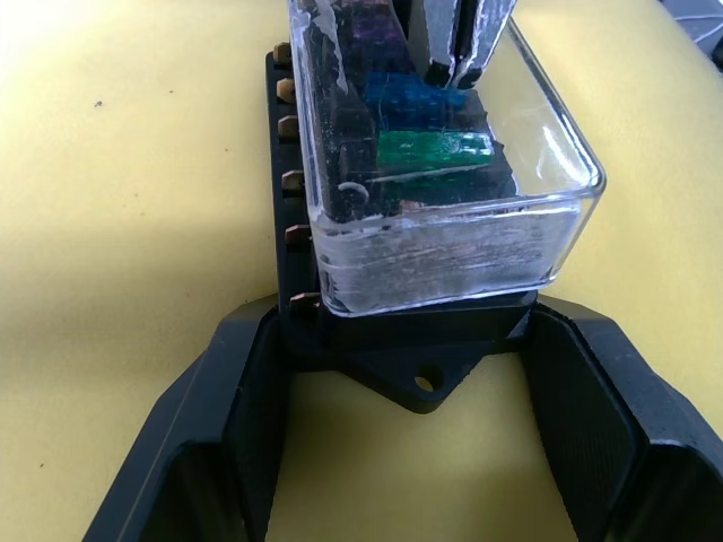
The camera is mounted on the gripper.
A string stretched from point column 698, row 356 to point column 412, row 237 would measure 8cm.
Of point column 673, row 419 and point column 218, row 305, the one sitting further away is point column 218, row 305.
The camera's distance to point column 84, row 106 is greater than its distance to point column 698, row 356 by 4cm.
Point column 208, row 212 lies at roughly 12cm from the camera.
The direct distance between point column 541, row 213 and point column 673, row 419 works out to 4cm.
Point column 541, row 213 appears at a camera distance of 8cm.
The 3D distance between point column 218, row 305 and point column 84, row 106 comes to 9cm.
The depth of point column 412, row 237 is 7cm.
